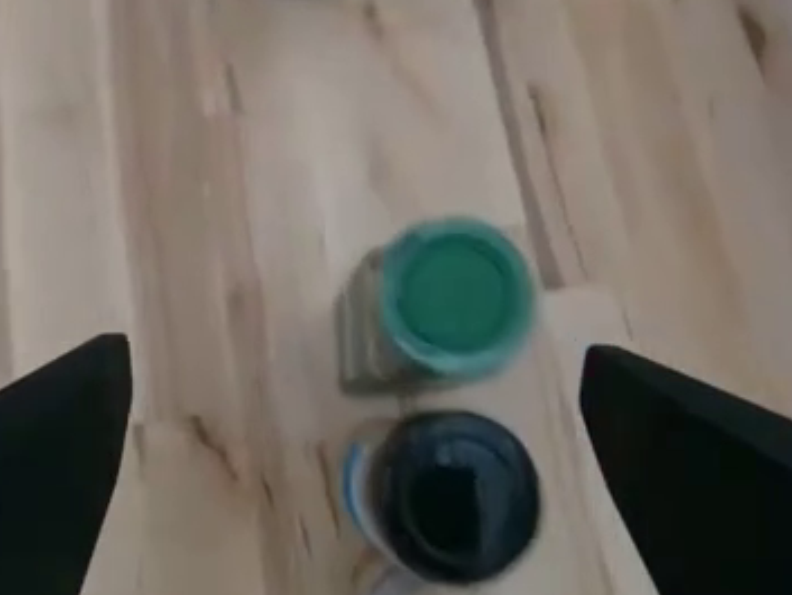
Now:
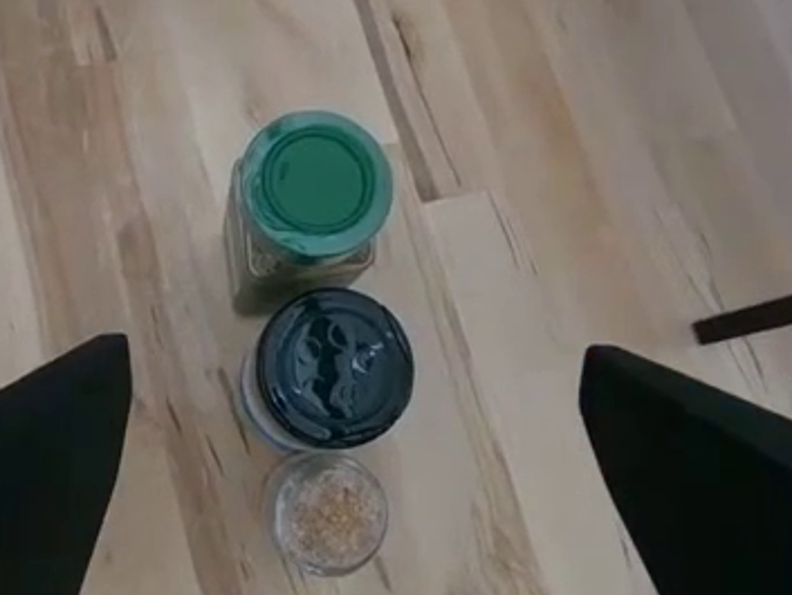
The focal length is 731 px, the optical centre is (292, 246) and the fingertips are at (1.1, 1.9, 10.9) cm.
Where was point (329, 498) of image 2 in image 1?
out of view
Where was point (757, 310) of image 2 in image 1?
out of view
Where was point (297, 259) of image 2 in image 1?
[425, 371]
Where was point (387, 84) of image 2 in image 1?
[518, 161]
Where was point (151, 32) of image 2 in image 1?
[278, 91]
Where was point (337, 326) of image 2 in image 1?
[463, 454]
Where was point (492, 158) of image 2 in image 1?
[624, 251]
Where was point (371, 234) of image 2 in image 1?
[503, 354]
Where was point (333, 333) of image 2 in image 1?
[458, 460]
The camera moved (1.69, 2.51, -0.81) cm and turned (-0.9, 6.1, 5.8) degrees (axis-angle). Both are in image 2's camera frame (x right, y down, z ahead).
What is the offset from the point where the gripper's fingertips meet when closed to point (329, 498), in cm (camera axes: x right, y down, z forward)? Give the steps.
Match in image 1: out of view, so can't triangulate
Depth by eye ~ 23.4 cm
Right of the camera = (x - centre x) * depth / focal length = (329 - 292) * 23.4 / 731 = 1.2 cm
Down from the camera = (y - centre y) * depth / focal length = (498 - 246) * 23.4 / 731 = 8.1 cm
From the fingertips = (right, down, depth) - fingertips = (1.2, 8.1, 23.4) - (1.1, 1.9, 10.9) = (0.1, 6.2, 12.5) cm
Between the fingers? no
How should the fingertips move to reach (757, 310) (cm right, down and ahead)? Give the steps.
Match in image 1: out of view, so can't triangulate
Depth by eye ~ 29.4 cm
Right of the camera ~ 18.9 cm
Down from the camera ~ 2.6 cm
From the fingertips = (right, down, depth) - fingertips = (18.9, 2.6, 29.4) - (1.1, 1.9, 10.9) = (17.8, 0.7, 18.5) cm
Between the fingers? no
